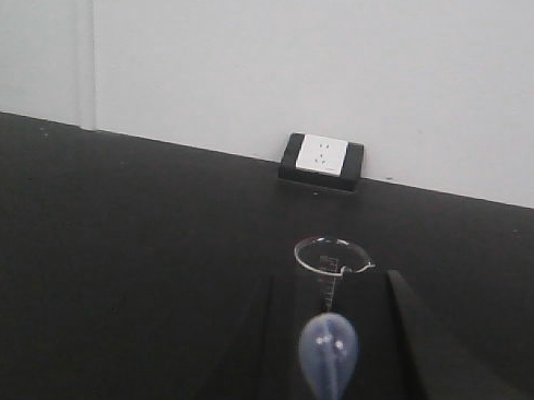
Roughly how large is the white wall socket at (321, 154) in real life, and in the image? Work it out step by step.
Actual size ≈ 8.3 cm
Opposite edges: (300, 150), (344, 159)
Size in pixels = √((344 - 300)² + (159 - 150)²) = 45 px
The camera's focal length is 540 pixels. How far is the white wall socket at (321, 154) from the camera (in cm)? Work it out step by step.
Depth = focal length × actual size / size in pixels = 540 × 8.3 / 45 = 99.6 cm
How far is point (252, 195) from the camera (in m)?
0.894
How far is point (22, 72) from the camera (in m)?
1.098
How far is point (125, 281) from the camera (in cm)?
60.9
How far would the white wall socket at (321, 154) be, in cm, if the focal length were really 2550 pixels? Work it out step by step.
Depth = focal length × actual size / size in pixels = 2550 × 8.3 / 45 = 470.3 cm
